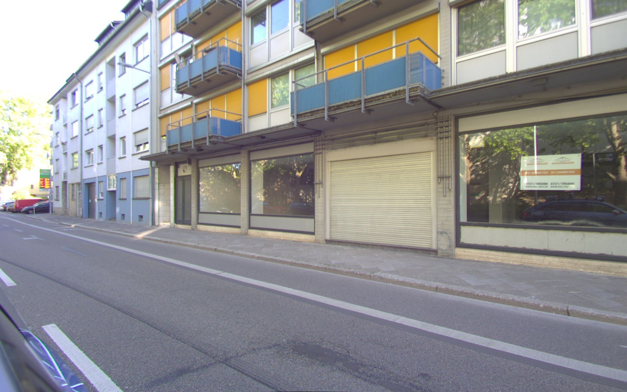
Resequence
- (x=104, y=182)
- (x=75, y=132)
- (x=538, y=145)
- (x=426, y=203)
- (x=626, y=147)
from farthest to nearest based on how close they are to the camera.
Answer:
(x=75, y=132) > (x=104, y=182) > (x=538, y=145) > (x=626, y=147) > (x=426, y=203)

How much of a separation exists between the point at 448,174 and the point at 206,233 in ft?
35.0

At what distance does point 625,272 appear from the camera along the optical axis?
19.3 feet

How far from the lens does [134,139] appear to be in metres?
21.1

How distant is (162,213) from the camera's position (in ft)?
61.0

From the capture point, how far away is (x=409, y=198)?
340 inches

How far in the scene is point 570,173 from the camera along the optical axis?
644 centimetres

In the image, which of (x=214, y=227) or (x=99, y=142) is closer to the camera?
(x=214, y=227)

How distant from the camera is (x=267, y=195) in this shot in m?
19.2

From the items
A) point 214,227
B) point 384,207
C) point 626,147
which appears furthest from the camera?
point 214,227

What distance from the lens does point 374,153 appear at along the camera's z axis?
30.6 feet

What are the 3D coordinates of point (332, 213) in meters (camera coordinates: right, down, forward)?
(0.76, 0.56, 10.28)

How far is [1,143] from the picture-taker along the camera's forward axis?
71848 millimetres

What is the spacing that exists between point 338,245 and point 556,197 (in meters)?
14.8

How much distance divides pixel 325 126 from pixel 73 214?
31156 millimetres

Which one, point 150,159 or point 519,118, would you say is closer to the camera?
point 519,118

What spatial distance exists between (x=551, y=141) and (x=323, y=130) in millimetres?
7845

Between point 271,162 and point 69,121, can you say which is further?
point 69,121

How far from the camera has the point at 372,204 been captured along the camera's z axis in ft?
30.7

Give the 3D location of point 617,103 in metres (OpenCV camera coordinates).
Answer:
(5.65, -1.62, 5.97)

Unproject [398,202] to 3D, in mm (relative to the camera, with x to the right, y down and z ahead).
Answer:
(2447, 197, 8849)

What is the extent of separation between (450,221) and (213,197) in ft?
39.1

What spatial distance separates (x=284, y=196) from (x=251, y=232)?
24.2ft
